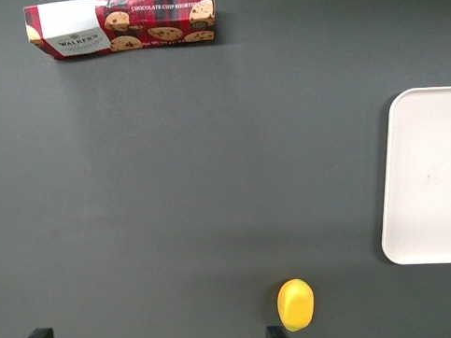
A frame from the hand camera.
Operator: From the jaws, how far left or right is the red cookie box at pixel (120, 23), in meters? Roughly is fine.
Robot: 0.06 to the left
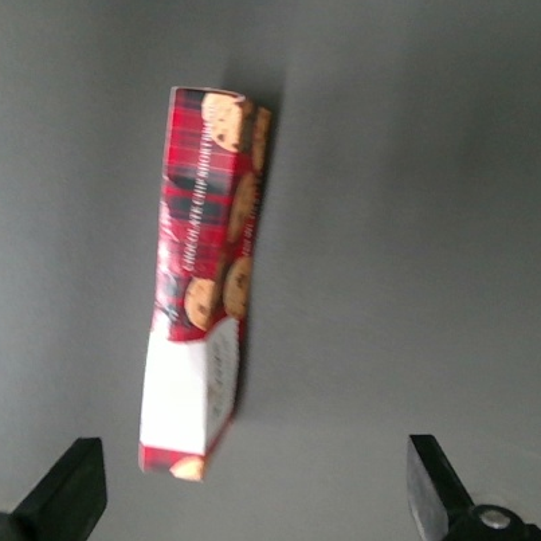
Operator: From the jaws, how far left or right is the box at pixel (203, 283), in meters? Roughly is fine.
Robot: 0.04 to the left
